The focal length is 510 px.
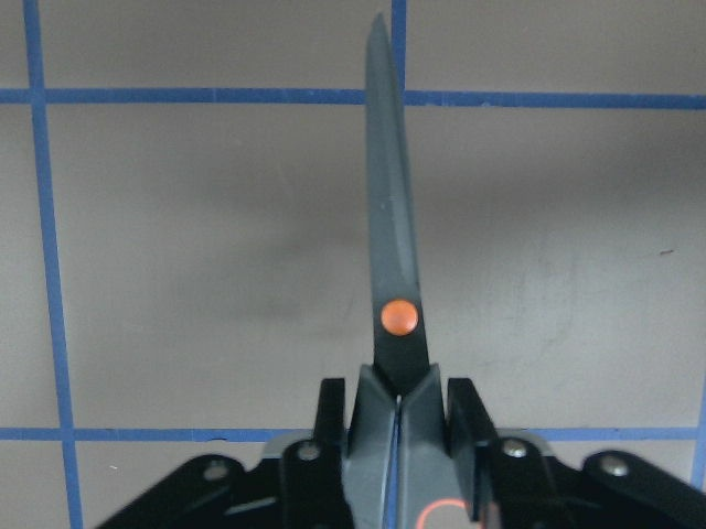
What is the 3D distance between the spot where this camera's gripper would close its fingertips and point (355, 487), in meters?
0.02

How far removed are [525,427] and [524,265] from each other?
12.2 centimetres

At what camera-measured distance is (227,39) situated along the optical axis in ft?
1.12

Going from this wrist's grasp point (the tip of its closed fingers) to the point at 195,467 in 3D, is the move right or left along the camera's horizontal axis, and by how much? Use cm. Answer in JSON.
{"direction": "left", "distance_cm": 4.6}

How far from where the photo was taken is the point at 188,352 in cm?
37.0

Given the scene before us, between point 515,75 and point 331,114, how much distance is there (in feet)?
0.42

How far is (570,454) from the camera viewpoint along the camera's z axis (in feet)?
1.26

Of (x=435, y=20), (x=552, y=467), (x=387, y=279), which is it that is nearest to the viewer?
(x=552, y=467)

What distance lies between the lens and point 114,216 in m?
0.36

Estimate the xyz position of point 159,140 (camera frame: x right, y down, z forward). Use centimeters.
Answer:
(-13.6, -8.5, 35.1)

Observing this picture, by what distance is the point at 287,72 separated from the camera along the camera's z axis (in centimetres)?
34.5

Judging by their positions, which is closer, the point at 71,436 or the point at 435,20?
the point at 435,20

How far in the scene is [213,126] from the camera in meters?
0.35

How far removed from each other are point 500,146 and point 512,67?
52 mm

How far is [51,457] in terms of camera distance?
0.38 meters

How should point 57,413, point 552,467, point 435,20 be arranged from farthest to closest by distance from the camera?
point 57,413 > point 435,20 > point 552,467

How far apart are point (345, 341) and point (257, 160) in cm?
14.2

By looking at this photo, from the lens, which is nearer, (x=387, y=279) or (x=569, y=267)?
(x=387, y=279)

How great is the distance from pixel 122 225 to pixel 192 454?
176mm

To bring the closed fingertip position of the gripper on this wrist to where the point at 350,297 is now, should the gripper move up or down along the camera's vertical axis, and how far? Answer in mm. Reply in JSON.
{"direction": "up", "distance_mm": 34}

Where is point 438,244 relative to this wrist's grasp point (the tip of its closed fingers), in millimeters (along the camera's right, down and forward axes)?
(45, -72, 201)

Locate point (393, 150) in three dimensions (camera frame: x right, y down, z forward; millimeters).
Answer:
(10, -32, 145)

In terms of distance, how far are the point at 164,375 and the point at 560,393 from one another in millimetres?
291

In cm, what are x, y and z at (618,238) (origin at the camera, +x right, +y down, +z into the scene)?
(18.5, -1.8, 36.2)

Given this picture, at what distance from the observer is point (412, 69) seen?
0.34 metres

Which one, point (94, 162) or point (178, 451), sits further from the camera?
point (178, 451)

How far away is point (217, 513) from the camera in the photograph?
0.10 meters
